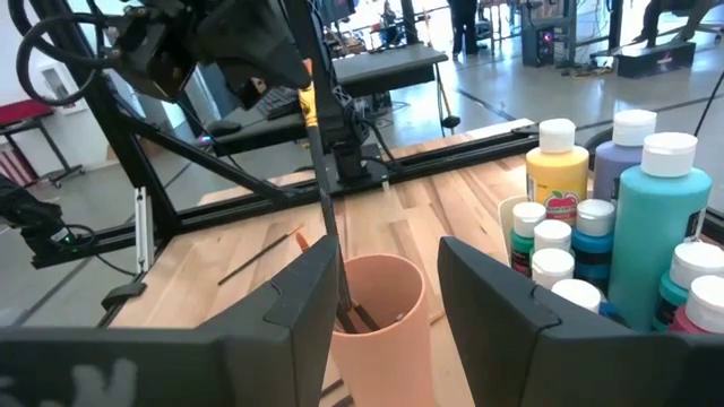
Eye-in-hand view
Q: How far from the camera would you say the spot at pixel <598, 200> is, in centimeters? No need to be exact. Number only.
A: 31
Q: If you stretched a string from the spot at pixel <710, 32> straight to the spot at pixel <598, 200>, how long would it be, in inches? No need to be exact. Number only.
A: 213
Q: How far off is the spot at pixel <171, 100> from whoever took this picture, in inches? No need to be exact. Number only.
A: 11
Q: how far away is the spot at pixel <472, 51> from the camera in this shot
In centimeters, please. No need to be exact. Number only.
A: 522
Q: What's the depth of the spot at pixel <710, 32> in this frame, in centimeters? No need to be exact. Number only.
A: 391
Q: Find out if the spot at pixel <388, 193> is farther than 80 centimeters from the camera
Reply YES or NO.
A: NO
